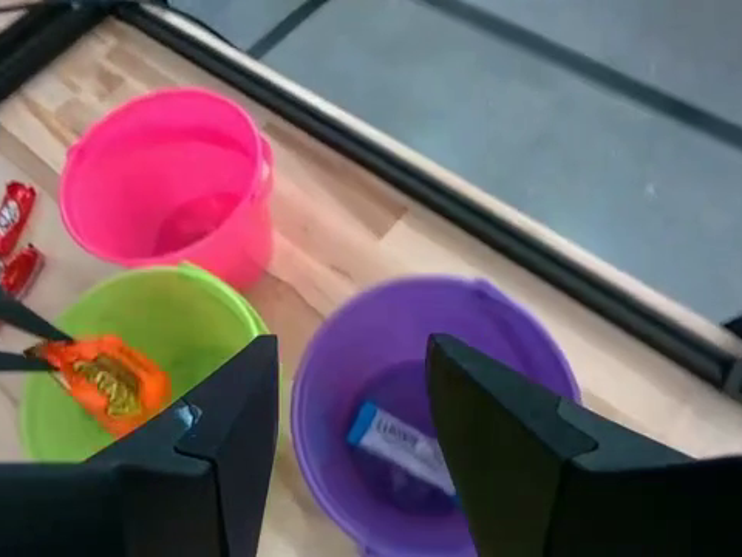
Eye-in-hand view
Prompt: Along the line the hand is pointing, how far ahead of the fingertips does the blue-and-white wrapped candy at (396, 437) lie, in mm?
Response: approx. 189 millimeters

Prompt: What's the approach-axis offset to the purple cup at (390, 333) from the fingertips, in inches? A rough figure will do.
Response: approx. 8 inches

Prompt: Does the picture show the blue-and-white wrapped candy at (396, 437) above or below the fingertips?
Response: below

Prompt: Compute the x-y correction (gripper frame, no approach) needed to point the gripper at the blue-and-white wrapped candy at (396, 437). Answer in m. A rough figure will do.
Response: right by 0.04 meters, down by 0.17 meters

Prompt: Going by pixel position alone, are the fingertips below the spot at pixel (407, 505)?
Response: no

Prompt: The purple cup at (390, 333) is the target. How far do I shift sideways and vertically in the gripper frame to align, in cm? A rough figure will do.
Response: right by 4 centimeters, down by 10 centimeters

